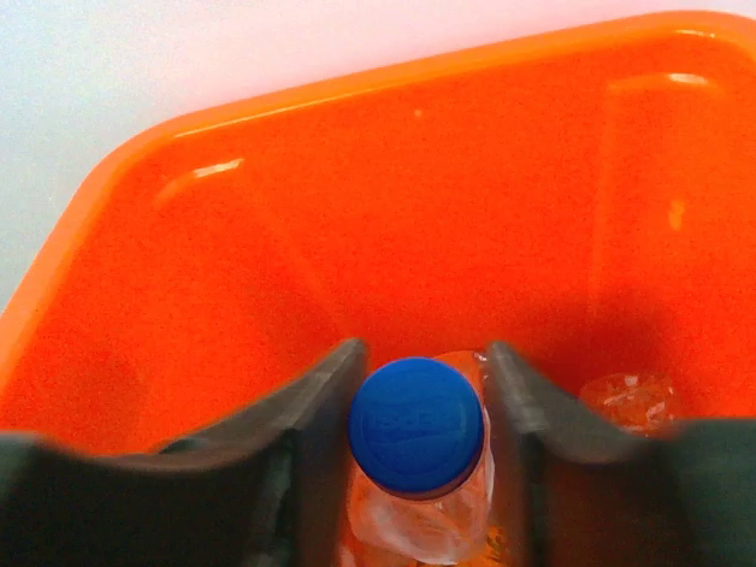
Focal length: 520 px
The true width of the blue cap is 0.028 m.
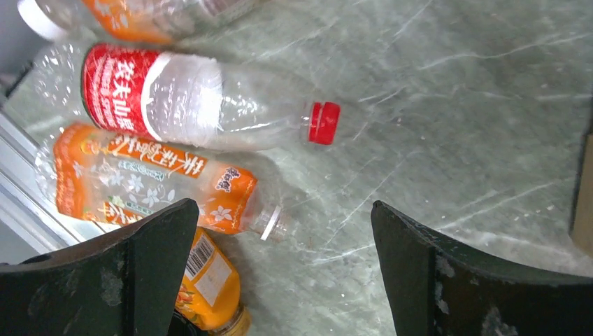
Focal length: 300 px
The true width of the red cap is 0.019 m.
